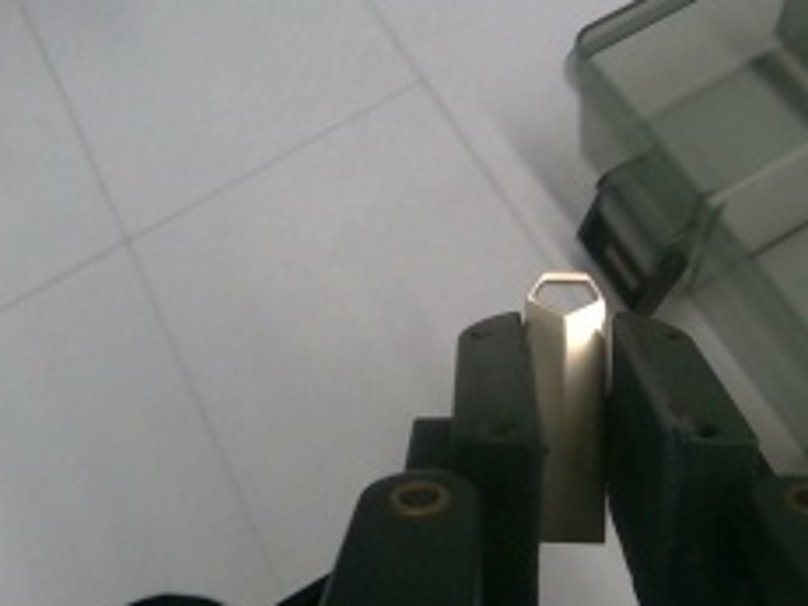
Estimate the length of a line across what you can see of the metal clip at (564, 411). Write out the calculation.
Actual size ≈ 3.3 cm
Endpoints: (564, 274), (564, 541)
Size in the image = 541 − 274 = 267 px
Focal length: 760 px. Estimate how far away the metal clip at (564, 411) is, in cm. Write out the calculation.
Distance from the camera = focal length × actual size / size in the image = 760 × 3.3 / 267 = 9.4 cm
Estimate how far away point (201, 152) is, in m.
0.212
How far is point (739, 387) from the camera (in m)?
0.172
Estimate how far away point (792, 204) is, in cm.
16.6
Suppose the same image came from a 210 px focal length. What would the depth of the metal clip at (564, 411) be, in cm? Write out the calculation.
Distance from the camera = focal length × actual size / size in the image = 210 × 3.3 / 267 = 2.6 cm
